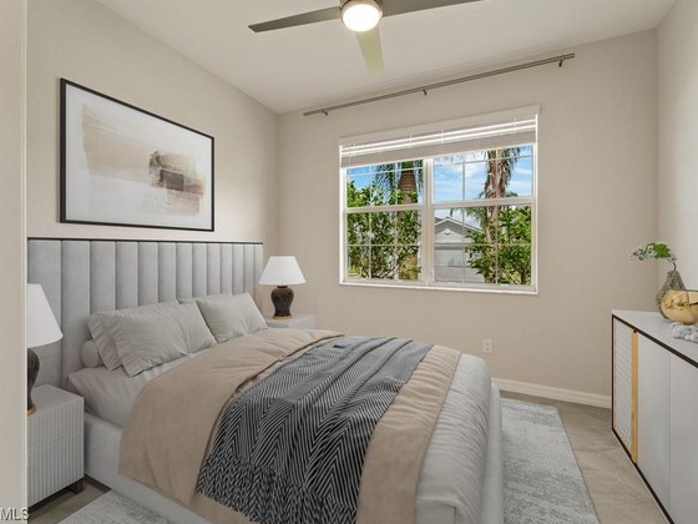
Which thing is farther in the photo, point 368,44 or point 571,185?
point 571,185

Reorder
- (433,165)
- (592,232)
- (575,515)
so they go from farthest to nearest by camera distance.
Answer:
(433,165)
(592,232)
(575,515)

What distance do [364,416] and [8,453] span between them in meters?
1.02

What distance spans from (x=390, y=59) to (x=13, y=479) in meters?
3.33

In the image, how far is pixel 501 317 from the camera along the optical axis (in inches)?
127

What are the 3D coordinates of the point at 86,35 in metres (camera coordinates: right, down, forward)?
(-1.67, -1.44, 2.27)

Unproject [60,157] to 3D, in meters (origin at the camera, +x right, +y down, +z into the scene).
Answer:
(-1.75, -0.63, 2.15)

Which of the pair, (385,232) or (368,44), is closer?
(368,44)

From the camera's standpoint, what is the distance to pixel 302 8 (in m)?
2.38

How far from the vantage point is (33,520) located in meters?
1.60

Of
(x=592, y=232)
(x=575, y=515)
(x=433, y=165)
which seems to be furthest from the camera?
(x=433, y=165)

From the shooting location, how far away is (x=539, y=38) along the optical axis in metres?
2.78

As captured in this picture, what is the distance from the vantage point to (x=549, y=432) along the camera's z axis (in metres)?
2.47

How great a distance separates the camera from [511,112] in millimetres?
3103

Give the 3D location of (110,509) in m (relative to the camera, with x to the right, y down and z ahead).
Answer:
(-1.11, 1.15, 1.66)

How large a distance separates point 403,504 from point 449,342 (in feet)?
7.95

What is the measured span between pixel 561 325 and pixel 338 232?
2236 millimetres

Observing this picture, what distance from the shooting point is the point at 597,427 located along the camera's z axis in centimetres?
255

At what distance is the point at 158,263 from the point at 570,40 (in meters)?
3.56

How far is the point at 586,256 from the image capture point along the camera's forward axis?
2.94 m

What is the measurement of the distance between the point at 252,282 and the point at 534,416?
8.79ft

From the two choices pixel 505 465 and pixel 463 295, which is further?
pixel 463 295

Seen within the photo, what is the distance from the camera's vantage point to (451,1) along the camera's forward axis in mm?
1653
